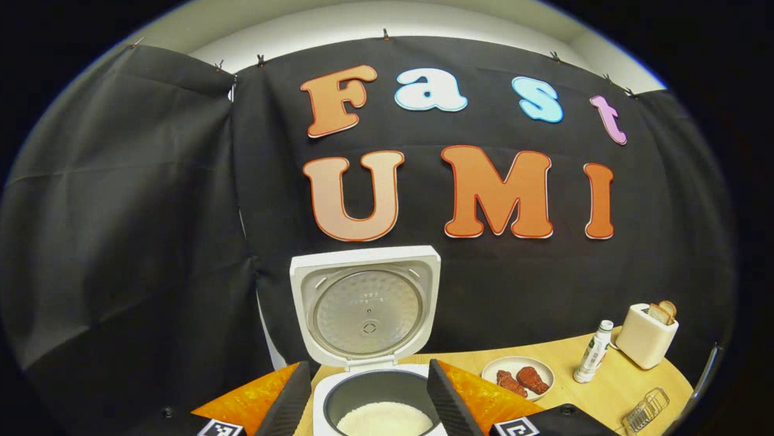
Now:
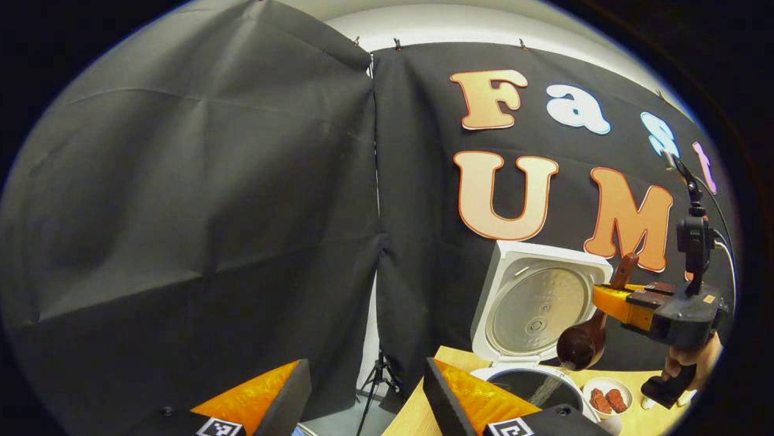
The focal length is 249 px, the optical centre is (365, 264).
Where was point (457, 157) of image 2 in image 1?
[306, 168]
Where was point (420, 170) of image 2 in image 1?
[274, 188]
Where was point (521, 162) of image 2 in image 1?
[365, 159]
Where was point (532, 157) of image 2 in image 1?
[376, 152]
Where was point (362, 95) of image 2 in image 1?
[217, 123]
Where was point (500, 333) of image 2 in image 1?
[334, 341]
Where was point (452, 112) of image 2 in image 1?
[300, 122]
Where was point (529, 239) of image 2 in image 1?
[386, 235]
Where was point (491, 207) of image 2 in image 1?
[343, 211]
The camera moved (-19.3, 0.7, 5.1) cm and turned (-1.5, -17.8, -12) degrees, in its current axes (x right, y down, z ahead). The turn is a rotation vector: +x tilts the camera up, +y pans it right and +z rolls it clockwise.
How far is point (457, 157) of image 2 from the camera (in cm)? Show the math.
Match in image 1: (306, 168)
Lens distortion: too large to triangulate
Depth by eye ≈ 74.6 cm
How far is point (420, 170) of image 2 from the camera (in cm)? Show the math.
Match in image 1: (274, 188)
Lens distortion: too large to triangulate
Depth by eye ≈ 84.3 cm
